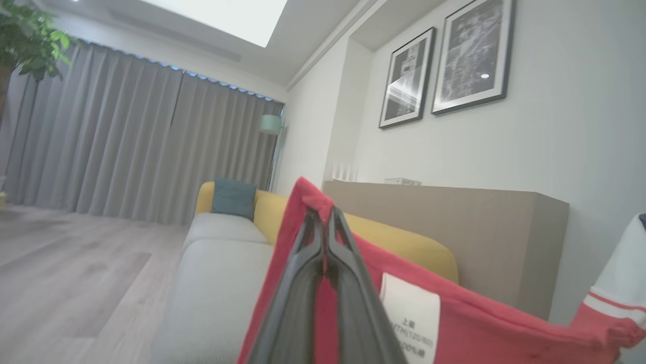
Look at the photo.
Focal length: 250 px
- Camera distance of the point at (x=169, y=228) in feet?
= 10.0
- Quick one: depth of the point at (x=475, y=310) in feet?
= 0.4
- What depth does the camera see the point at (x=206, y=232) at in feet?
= 5.7
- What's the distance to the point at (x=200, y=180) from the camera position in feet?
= 11.4
